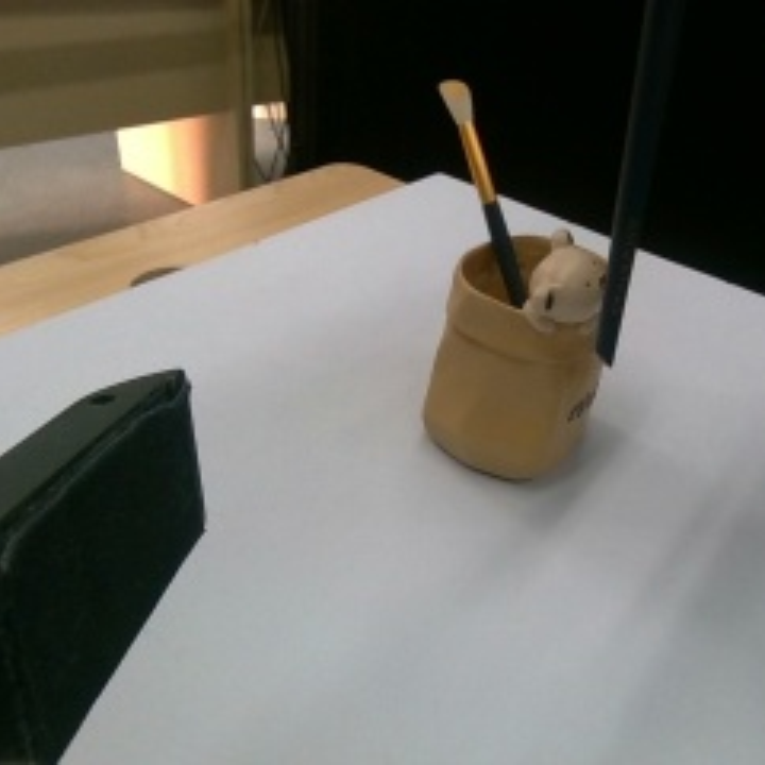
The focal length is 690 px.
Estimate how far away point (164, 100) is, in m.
1.56
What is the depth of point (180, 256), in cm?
44.6
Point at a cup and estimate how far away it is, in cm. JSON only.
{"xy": [511, 387], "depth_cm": 26.3}
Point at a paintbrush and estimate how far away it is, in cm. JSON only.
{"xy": [457, 94], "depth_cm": 29.1}
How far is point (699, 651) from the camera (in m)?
0.23
